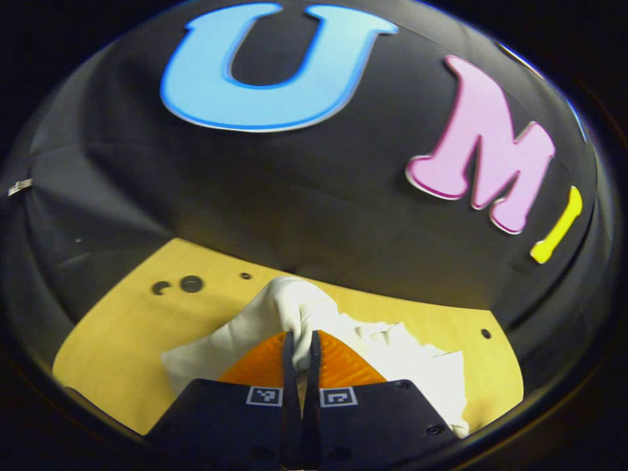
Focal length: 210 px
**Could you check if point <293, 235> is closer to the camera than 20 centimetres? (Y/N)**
N.

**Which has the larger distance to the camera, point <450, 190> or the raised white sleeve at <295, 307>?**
point <450, 190>

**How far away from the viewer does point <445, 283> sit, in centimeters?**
42.7

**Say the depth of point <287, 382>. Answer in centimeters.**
6.8

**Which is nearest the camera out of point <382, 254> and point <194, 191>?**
point <194, 191>

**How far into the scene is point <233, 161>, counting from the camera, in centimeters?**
28.4

